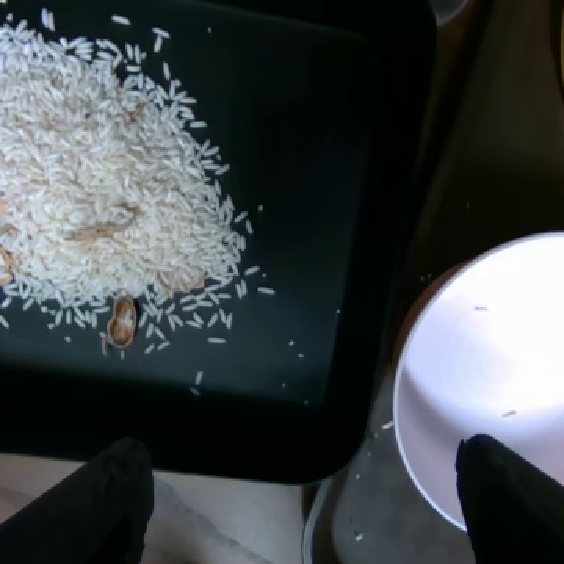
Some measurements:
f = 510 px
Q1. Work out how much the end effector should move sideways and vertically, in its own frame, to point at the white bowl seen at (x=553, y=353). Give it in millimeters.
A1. right: 115 mm, down: 57 mm

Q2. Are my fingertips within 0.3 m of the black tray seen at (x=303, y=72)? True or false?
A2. true

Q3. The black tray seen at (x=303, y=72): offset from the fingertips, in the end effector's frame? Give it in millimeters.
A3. right: 1 mm, up: 58 mm, forward: 152 mm

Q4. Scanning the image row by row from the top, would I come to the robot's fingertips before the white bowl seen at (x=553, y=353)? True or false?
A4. false

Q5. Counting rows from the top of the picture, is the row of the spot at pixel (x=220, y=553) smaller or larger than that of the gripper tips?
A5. larger

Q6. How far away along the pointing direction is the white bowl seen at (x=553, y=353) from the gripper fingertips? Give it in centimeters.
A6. 12.2 cm

